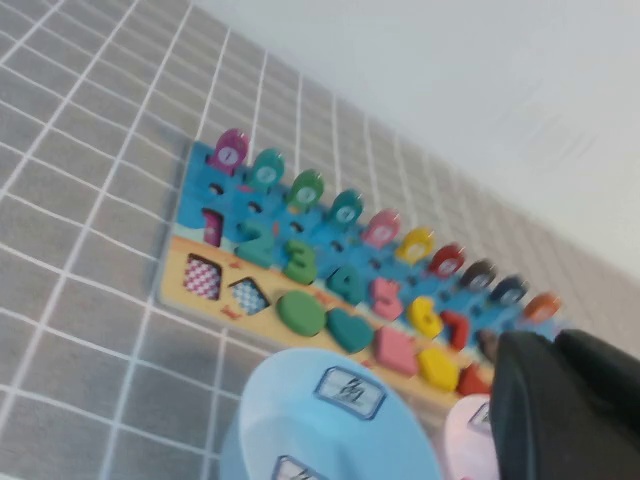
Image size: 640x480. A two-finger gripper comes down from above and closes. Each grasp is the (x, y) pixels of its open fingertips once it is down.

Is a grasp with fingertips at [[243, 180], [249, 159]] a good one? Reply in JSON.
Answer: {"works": false, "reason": "slips"}

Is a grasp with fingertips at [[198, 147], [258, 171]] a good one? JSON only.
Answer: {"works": false, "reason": "blocked"}

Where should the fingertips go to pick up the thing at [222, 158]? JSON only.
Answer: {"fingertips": [[216, 137], [239, 181]]}

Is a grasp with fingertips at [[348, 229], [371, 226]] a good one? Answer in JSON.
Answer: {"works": false, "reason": "blocked"}

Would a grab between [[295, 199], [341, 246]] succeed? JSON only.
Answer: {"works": false, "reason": "misses"}

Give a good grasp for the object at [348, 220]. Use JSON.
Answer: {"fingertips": [[317, 194], [361, 239]]}

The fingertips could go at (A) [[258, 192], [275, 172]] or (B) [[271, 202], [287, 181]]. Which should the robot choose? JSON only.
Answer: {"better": "A", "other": "blocked"}

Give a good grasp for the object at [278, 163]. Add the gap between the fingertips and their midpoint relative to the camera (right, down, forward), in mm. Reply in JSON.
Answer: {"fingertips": [[254, 153], [270, 202]], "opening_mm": 59, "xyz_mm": [-47, -56, 486]}

